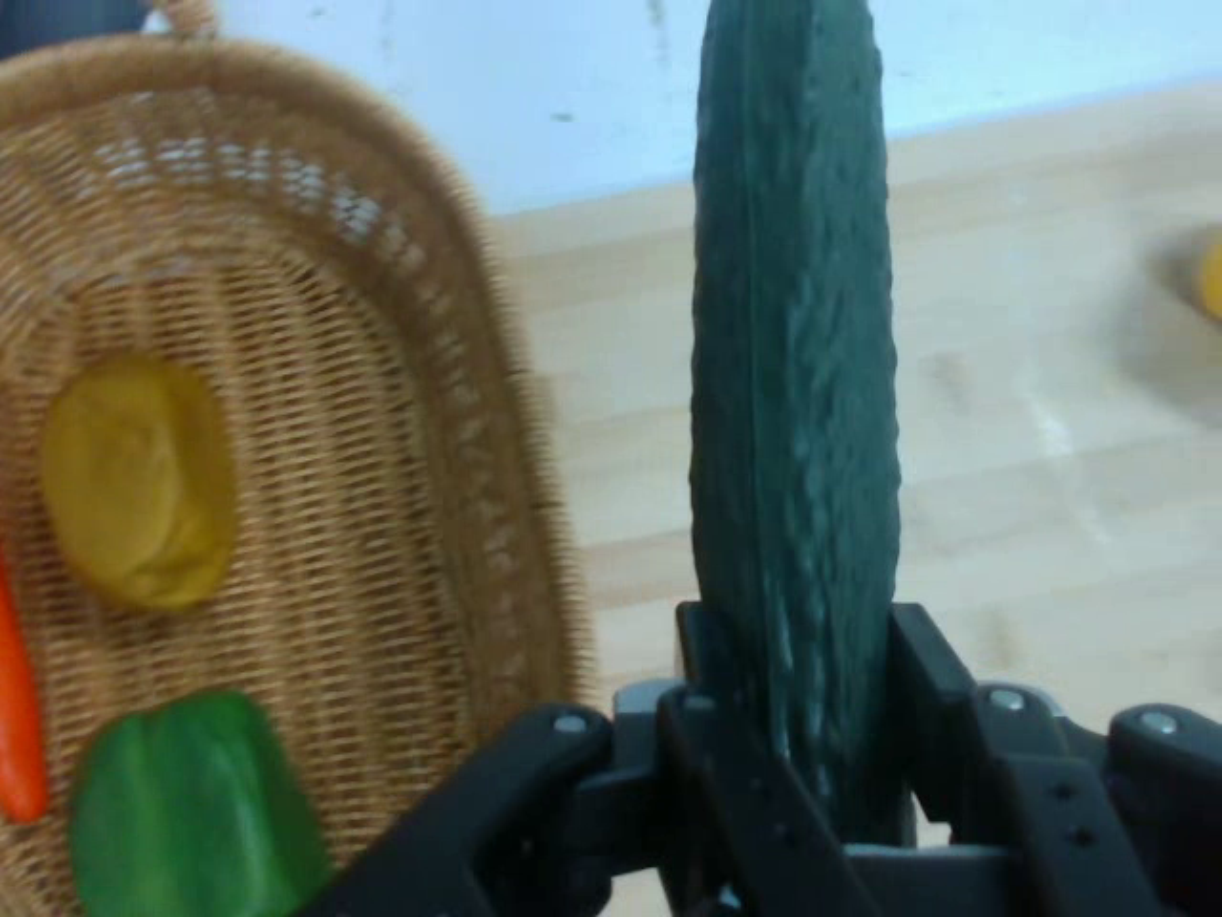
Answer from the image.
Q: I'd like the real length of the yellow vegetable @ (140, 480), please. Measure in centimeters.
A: It's 8.4 centimeters long.
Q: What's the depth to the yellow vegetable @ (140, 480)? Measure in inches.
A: The depth is 14.6 inches.
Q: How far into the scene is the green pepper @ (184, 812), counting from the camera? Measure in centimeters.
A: Around 33.3 centimeters.
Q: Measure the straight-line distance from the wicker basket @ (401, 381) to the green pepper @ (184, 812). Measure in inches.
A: About 6.7 inches apart.
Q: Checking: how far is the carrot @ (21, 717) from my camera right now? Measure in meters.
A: It's roughly 0.387 meters from the lens.
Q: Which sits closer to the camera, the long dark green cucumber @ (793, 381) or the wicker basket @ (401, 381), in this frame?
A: Should be the long dark green cucumber.
